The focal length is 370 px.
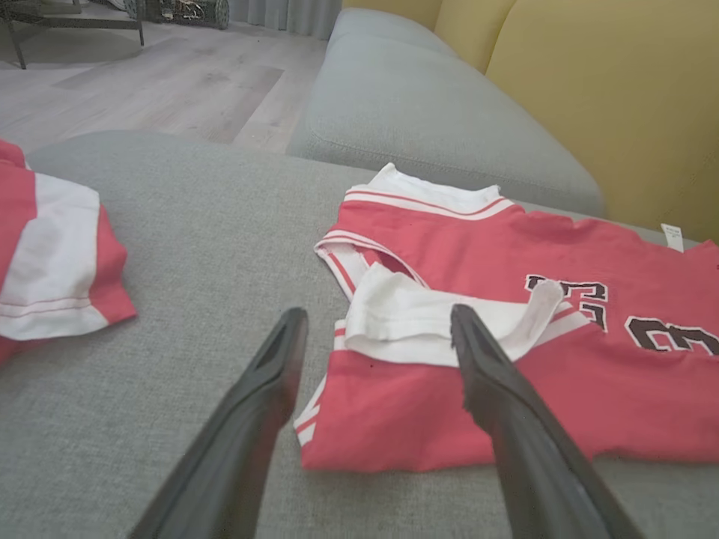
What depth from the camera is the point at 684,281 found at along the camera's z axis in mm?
308

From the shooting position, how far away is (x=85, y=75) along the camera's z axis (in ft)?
4.94

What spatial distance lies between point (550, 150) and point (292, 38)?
2.92 meters

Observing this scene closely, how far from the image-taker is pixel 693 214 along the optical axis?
21.75 inches

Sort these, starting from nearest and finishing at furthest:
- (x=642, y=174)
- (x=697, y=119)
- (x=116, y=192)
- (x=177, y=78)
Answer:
(x=116, y=192) < (x=697, y=119) < (x=642, y=174) < (x=177, y=78)

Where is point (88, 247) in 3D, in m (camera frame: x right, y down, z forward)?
(-0.141, -0.011, 0.194)

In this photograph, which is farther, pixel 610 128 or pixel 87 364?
pixel 610 128

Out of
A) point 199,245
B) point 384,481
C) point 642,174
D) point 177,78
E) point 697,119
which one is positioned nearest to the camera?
point 384,481

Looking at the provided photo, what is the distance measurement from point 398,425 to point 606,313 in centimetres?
19.2

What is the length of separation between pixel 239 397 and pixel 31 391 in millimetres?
147

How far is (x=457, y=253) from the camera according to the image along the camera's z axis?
0.28 meters

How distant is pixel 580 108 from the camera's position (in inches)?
31.36

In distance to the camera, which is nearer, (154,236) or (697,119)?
(154,236)

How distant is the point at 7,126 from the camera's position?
3.533 ft

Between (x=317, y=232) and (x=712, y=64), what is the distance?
26.15 inches

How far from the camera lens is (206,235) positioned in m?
0.26

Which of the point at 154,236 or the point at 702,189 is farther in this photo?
the point at 702,189

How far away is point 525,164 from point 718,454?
515 mm

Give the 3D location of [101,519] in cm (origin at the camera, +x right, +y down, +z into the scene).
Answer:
(-9.4, 9.1, 12.8)

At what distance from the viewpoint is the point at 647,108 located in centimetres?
61.2

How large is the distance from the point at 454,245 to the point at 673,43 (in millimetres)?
657

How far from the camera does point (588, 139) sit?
0.75 m

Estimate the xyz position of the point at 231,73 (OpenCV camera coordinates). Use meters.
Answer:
(-0.639, -0.980, 1.883)
